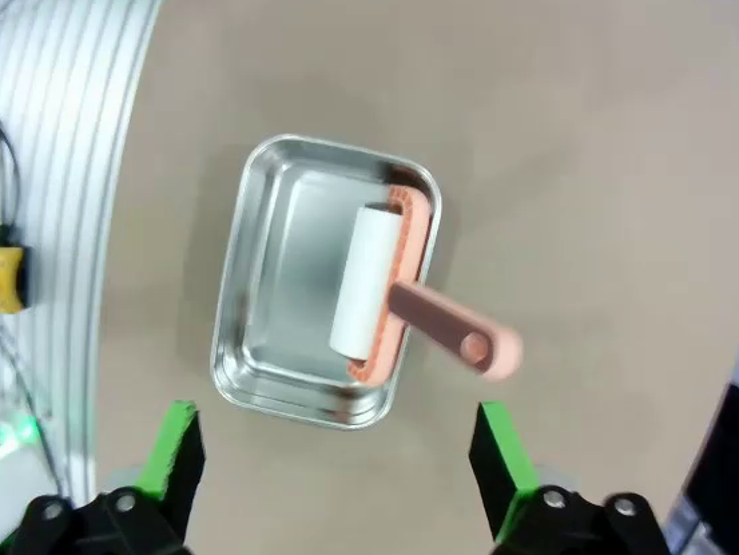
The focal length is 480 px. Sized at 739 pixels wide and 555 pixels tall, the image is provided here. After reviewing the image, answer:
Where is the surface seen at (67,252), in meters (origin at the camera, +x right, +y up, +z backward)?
(-0.361, 0.033, -0.501)

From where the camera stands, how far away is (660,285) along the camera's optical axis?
369mm

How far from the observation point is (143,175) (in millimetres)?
348

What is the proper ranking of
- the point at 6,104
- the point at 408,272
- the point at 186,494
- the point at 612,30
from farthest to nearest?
the point at 6,104, the point at 612,30, the point at 408,272, the point at 186,494

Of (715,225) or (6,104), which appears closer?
(715,225)

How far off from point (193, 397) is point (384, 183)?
23.1cm

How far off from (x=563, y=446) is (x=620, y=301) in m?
0.136

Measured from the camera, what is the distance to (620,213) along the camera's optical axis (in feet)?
1.181

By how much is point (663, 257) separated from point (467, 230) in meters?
0.182

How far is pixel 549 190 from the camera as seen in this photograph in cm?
35.7

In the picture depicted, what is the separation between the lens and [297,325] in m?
0.366

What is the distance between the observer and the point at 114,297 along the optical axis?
0.361 meters

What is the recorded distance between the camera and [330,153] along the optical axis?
310 millimetres

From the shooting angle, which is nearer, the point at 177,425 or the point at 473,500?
the point at 177,425

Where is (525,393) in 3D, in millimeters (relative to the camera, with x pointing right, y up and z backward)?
(130, -95, -380)

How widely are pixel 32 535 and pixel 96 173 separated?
51.7cm

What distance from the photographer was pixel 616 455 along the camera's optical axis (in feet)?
1.286

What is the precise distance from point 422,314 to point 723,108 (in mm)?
361

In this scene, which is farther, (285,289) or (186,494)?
(285,289)

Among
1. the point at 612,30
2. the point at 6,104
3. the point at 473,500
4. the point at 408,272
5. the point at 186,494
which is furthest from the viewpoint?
the point at 6,104

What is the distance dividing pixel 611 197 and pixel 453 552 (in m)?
0.349

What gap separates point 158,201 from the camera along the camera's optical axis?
1.153 ft

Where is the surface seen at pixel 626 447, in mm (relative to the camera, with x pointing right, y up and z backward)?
(242, -156, -391)
